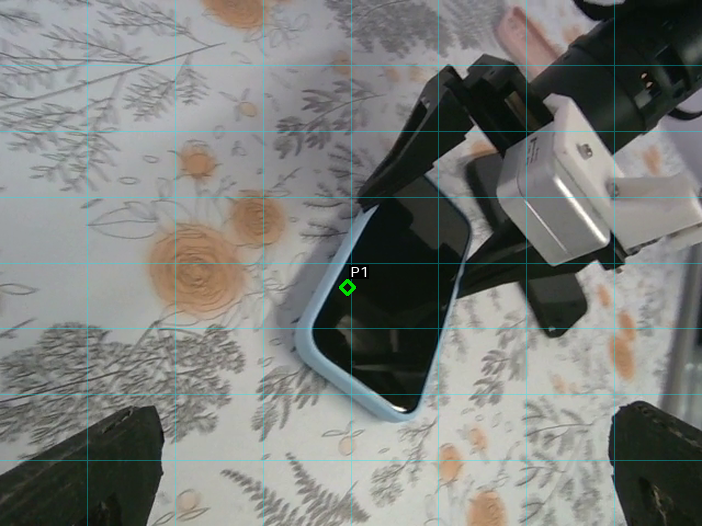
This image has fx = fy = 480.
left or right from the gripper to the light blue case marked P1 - Left
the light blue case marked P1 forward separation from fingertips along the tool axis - 136 mm
